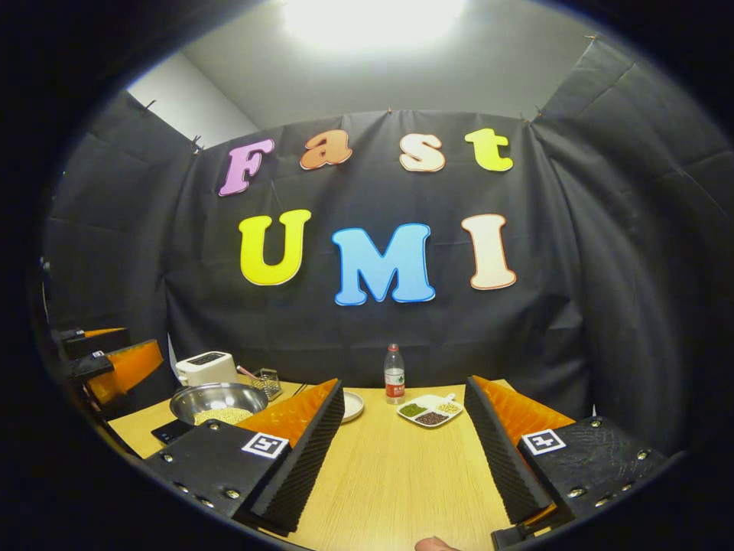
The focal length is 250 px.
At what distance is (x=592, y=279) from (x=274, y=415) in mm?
907

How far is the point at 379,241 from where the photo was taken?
2.809ft

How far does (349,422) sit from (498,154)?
1229mm

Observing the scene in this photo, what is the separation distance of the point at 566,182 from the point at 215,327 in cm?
161.1

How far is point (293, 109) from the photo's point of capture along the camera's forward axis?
6.287ft

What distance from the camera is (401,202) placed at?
0.858 metres

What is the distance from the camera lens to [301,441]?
7.4cm

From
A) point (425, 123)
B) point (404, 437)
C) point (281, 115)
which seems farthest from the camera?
point (281, 115)

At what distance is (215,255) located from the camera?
95.1cm

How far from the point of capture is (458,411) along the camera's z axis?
1.778ft

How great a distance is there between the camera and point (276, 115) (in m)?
1.956

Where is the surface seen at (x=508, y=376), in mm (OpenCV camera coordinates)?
(507, 421, 715)

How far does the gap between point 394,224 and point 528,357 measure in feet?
2.442

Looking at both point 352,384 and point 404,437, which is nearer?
point 404,437

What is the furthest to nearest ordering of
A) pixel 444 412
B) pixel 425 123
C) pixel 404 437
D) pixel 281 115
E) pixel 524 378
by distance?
pixel 281 115, pixel 425 123, pixel 524 378, pixel 444 412, pixel 404 437

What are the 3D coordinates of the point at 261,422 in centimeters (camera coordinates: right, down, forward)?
(-5.2, 7.5, 8.7)

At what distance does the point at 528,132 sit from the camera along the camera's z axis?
0.767m

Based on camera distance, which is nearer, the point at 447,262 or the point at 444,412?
the point at 444,412

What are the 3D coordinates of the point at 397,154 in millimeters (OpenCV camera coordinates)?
(106, -561, 882)

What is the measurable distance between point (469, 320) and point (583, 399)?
0.628 metres

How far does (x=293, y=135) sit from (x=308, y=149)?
170 millimetres

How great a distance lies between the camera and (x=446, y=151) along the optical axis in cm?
84.8

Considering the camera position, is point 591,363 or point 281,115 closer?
point 591,363
